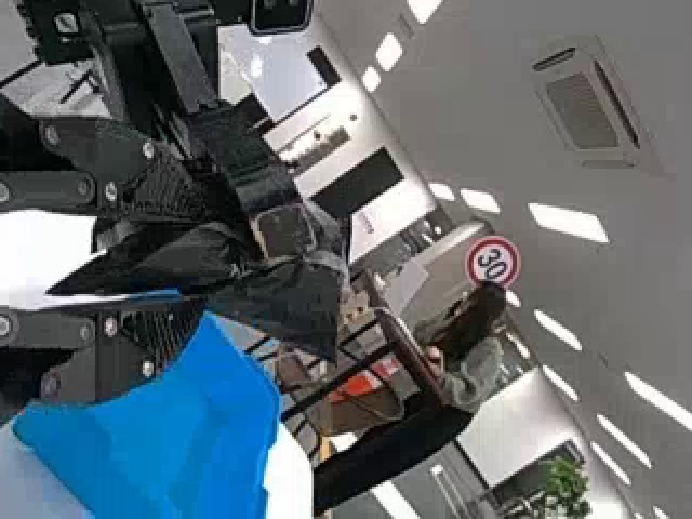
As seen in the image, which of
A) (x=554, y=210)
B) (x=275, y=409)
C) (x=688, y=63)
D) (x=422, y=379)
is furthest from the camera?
(x=554, y=210)

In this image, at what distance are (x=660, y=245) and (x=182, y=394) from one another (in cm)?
355.5

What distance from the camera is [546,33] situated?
2.967 m

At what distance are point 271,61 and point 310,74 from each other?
59.7 centimetres

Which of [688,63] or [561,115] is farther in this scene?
[561,115]

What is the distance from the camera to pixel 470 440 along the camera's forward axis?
22.183ft

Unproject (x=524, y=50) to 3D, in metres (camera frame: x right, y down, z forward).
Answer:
(1.261, -1.478, 3.276)

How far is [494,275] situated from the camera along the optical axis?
3803 mm

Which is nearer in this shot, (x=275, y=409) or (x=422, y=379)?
(x=275, y=409)

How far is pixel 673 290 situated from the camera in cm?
338.3

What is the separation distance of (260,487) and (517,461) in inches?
284.92

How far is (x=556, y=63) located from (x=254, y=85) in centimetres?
489.2

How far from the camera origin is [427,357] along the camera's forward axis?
1.860m

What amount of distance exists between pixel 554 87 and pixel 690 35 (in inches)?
43.76

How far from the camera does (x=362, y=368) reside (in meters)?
1.746

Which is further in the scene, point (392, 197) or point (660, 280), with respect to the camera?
point (392, 197)

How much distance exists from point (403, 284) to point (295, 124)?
5406 millimetres

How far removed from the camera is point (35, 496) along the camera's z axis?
1.111ft

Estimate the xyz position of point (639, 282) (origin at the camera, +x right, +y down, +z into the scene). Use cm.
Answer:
(234.2, 18.2, 369.7)

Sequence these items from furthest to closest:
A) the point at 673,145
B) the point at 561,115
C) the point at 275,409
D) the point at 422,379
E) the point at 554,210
the point at 554,210 → the point at 561,115 → the point at 673,145 → the point at 422,379 → the point at 275,409

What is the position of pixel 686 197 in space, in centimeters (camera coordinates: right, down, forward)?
(201.8, -36.6, 272.9)

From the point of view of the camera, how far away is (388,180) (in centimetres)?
721.9

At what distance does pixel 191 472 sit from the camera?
501mm
